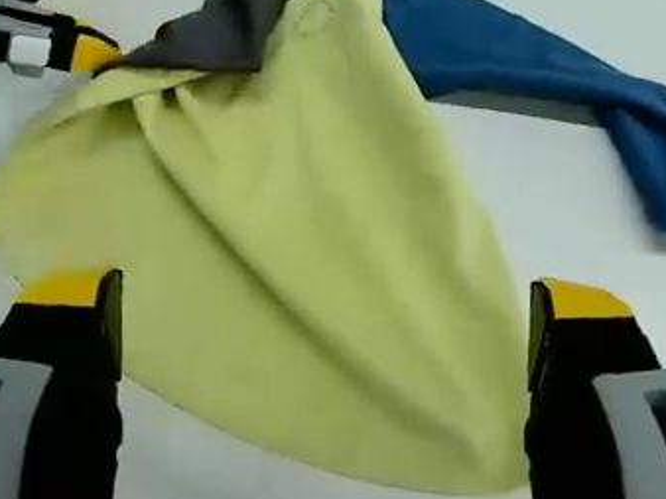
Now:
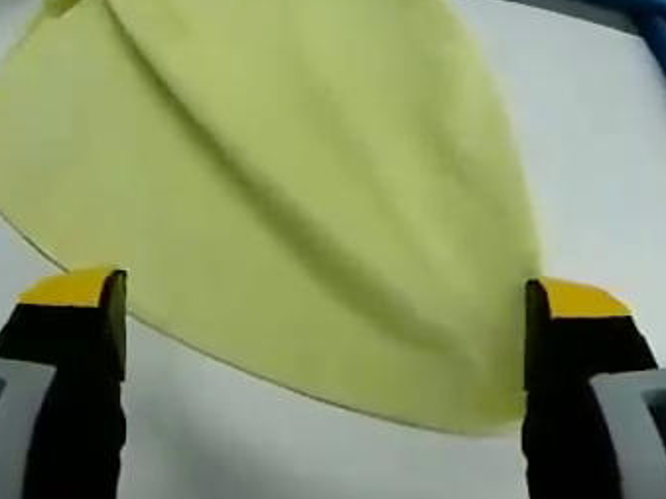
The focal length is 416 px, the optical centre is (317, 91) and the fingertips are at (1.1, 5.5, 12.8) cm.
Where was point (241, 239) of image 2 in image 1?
[250, 332]
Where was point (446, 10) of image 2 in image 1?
[427, 125]
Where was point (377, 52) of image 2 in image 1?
[367, 168]
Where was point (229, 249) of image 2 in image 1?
[239, 340]
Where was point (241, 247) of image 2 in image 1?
[250, 339]
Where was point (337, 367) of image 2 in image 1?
[338, 438]
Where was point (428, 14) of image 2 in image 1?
[412, 129]
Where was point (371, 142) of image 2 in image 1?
[365, 252]
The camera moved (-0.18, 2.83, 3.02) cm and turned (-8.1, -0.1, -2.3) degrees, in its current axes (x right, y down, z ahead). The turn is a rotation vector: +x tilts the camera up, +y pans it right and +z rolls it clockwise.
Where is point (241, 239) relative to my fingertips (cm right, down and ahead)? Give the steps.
Same point in image 1: (250, 332)
Lens distortion: too large to triangulate
Estimated depth ≈ 13.8 cm
Right of the camera ≈ -2.7 cm
Down from the camera ≈ 5.2 cm
From the fingertips = (right, down, depth) - fingertips = (-2.7, 5.2, 13.8) - (1.1, 5.5, 12.8) = (-3.8, -0.3, 1.0) cm
Is that point where the fingertips would close? maybe
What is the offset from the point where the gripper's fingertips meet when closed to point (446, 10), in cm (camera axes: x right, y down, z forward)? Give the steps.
Same point in image 1: (427, 125)
Lens distortion: too large to triangulate
Estimated depth ≈ 18.3 cm
Right of the camera ≈ 6.0 cm
Down from the camera ≈ -3.7 cm
From the fingertips = (right, down, depth) - fingertips = (6.0, -3.7, 18.3) - (1.1, 5.5, 12.8) = (4.9, -9.2, 5.5) cm
Is that point where the fingertips would close? no
